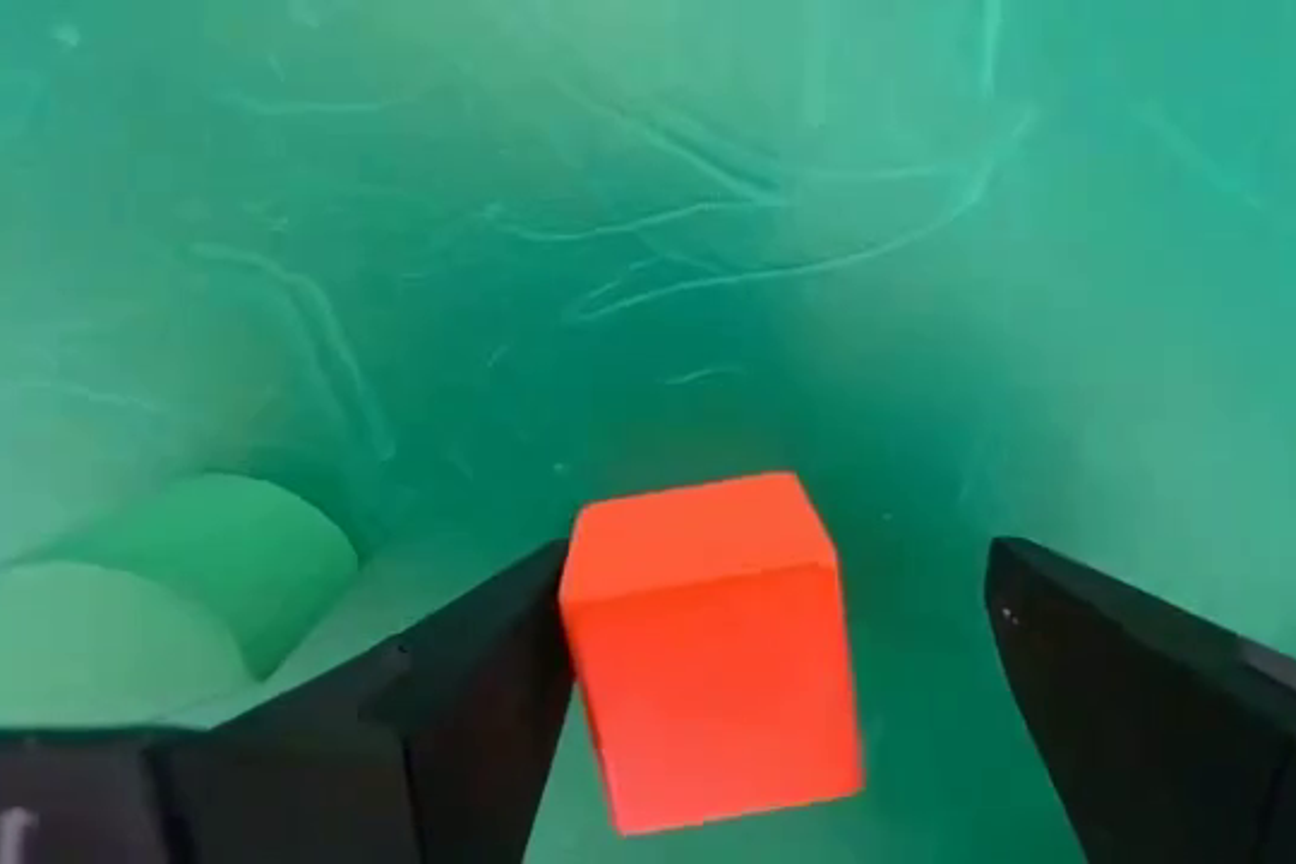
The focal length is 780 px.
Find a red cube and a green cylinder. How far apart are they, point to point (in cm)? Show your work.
Red cube: at (709, 644), depth ≈ 8.4 cm
Green cylinder: at (152, 598), depth ≈ 7.5 cm
Difference across the image ≈ 5.5 cm
Depth difference = 8.4 - 7.5 = 0.9 cm
Total distance = sqrt(difference across the image^2 + depth difference^2) = sqrt(5.5^2 + 0.9^2) = 5.6 cm
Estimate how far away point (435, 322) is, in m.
0.100
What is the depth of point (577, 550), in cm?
9.3
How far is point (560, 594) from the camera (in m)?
0.084
